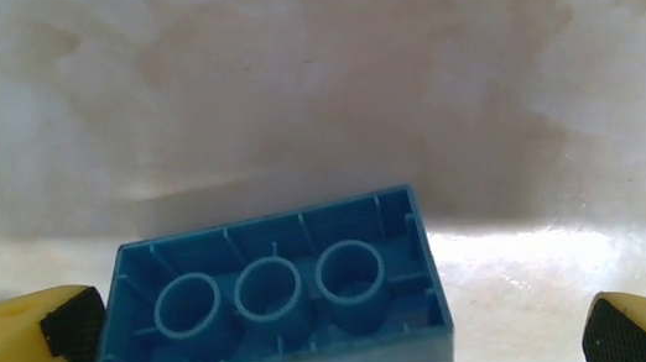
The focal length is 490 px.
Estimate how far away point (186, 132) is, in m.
0.11
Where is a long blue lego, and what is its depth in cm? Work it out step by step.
Pixel: (318, 299)
Edges: (100, 344), (437, 274)
Size in pixels = √((437 − 100)² + (344 − 274)²) = 344 px
Physical size ≈ 6.4 cm
Depth = focal length × physical size / size in pixels = 490 × 6.4 / 344 = 9.1 cm
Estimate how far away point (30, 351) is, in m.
0.07
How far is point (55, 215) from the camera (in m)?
0.11
